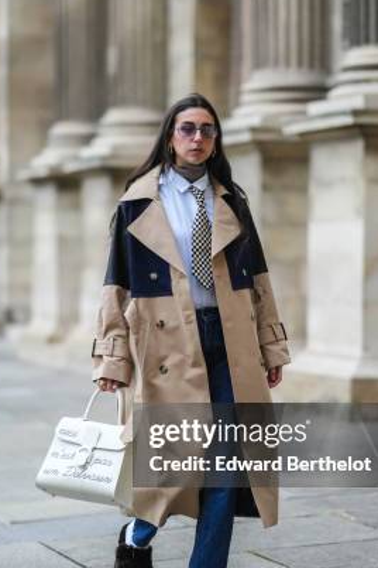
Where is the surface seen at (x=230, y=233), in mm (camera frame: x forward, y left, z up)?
(5982, -151, 182)

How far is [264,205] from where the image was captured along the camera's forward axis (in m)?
12.8

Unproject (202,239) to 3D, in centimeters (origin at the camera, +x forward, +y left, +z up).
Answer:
(598, -5, 16)

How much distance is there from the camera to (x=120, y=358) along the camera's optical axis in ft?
19.6

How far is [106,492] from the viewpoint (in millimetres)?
6010

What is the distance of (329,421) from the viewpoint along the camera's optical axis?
36.5 ft

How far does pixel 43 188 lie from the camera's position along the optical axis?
60.2ft

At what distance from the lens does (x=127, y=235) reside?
6031 millimetres

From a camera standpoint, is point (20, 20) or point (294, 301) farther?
point (20, 20)

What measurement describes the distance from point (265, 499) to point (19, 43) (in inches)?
608

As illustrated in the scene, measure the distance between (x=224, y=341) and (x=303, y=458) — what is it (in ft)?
14.0

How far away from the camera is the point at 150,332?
5910 millimetres

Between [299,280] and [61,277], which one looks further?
[61,277]

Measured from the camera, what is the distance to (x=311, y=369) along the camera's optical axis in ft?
37.7

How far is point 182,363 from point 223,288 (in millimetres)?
314

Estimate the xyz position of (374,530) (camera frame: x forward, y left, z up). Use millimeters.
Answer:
(7562, -855, -1135)

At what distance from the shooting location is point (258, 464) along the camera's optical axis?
5875 millimetres

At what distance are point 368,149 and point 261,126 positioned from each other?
1.64 m

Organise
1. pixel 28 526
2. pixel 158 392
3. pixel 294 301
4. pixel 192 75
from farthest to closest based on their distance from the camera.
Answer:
pixel 192 75 → pixel 294 301 → pixel 28 526 → pixel 158 392

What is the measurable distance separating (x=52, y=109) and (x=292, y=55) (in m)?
8.55

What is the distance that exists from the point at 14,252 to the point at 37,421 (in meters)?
9.15

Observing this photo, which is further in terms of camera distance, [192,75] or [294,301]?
[192,75]

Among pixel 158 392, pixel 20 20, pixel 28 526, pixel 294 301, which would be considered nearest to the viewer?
pixel 158 392
